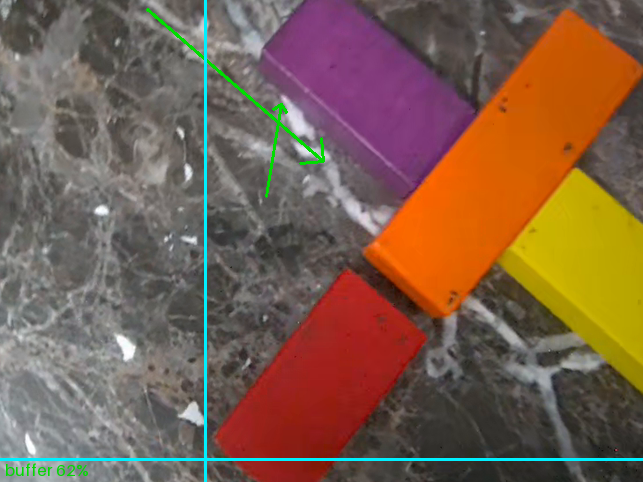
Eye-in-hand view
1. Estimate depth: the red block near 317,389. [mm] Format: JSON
{"estimate_mm": 168}
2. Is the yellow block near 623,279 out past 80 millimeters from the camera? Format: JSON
{"estimate": true}
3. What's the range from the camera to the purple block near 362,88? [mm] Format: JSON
{"estimate_mm": 184}
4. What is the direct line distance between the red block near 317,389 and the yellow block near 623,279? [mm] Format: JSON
{"estimate_mm": 90}
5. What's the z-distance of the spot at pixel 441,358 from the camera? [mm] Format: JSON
{"estimate_mm": 191}
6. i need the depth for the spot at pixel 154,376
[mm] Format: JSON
{"estimate_mm": 174}
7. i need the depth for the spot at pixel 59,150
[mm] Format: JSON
{"estimate_mm": 178}
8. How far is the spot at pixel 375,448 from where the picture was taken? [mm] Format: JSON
{"estimate_mm": 183}
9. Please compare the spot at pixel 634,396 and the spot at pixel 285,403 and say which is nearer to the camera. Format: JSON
{"estimate": "spot at pixel 285,403"}
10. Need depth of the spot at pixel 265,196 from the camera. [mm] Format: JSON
{"estimate_mm": 189}
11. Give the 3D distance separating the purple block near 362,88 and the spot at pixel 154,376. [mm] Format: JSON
{"estimate_mm": 101}
